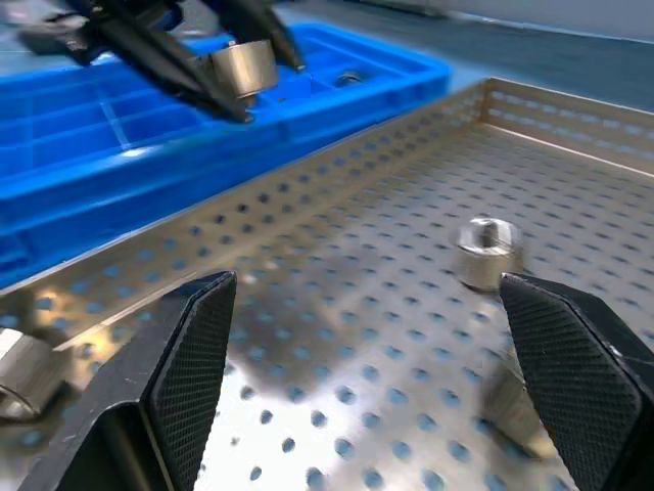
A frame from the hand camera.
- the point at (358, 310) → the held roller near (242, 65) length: 12.2 centimetres
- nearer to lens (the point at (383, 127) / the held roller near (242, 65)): The held roller near (242, 65)
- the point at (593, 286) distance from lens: 20.0 centimetres
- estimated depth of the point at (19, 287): 16.6 centimetres
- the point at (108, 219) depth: 21.4 centimetres
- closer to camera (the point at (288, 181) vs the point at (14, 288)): The point at (14, 288)
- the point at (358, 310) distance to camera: 19.7 centimetres
